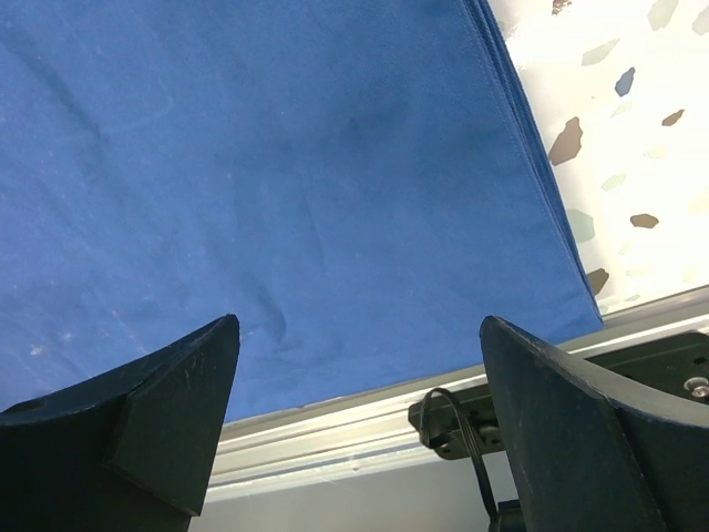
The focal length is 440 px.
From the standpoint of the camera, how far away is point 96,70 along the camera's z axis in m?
0.194

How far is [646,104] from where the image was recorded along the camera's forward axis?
0.598ft

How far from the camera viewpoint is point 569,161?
20.1 cm

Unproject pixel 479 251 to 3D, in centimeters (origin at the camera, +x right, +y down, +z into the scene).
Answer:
(5.8, -1.1, 21.9)

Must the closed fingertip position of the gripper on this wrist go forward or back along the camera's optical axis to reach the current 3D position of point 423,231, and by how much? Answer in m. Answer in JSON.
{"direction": "forward", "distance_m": 0.073}

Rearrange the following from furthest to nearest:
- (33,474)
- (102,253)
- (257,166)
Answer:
(102,253)
(257,166)
(33,474)

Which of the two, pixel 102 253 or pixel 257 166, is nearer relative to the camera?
pixel 257 166

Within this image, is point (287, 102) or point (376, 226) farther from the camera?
point (376, 226)

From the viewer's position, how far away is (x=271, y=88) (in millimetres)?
190

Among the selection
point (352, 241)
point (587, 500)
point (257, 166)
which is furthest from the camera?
point (352, 241)

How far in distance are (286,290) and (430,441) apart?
0.575ft

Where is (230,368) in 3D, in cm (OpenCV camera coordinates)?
(-4.2, 3.1, 13.9)

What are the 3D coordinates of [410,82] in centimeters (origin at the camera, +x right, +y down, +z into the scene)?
(1.9, -7.9, 17.9)

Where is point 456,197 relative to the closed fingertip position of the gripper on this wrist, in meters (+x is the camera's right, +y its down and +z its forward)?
(0.045, -0.053, 0.055)

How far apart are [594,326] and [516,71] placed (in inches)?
5.35

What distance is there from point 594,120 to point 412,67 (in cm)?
8.4

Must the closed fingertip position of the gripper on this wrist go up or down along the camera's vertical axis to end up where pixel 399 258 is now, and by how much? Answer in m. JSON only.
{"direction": "up", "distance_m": 0.026}

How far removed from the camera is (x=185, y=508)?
104 millimetres

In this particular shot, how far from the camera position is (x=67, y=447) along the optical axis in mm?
63

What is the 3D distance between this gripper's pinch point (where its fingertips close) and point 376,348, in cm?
13.9

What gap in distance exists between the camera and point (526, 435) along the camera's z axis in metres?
0.108

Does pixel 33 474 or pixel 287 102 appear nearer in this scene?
pixel 33 474

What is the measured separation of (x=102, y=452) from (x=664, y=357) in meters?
0.298

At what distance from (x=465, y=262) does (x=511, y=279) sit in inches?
0.98

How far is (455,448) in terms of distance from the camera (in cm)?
34.6

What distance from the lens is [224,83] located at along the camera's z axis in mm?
191

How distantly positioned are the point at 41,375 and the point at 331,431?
9.75 inches
